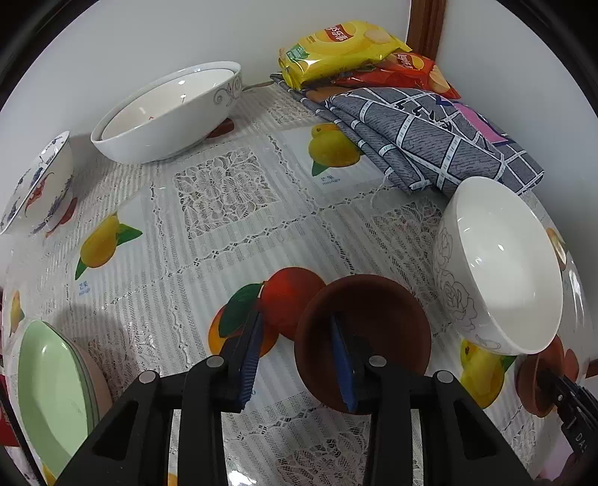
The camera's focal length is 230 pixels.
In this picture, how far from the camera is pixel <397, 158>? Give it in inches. around 6.5 in
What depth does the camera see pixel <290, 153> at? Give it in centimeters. around 20.0 cm
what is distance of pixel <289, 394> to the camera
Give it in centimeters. around 11.7 cm
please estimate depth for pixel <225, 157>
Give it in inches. around 7.7 in
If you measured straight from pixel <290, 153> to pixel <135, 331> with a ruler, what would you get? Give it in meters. around 0.200 m
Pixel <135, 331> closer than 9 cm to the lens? nope
